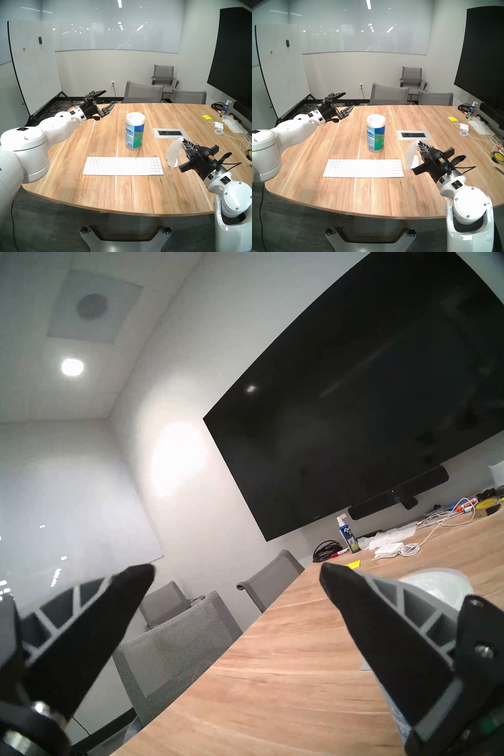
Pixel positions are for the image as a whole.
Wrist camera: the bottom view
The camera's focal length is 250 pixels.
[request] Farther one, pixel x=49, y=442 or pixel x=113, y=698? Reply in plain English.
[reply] Pixel x=49, y=442, by depth.
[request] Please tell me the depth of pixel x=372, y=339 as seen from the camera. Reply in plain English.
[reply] The depth is 993 millimetres.
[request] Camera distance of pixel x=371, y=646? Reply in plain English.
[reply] About 76 millimetres.
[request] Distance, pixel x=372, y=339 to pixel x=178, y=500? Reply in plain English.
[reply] Roughly 1873 millimetres in a straight line.
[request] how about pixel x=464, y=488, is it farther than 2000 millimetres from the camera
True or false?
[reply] False.
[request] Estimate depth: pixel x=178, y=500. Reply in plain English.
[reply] Depth: 2251 millimetres.
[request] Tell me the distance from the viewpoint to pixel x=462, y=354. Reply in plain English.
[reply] Somewhere near 806 millimetres.
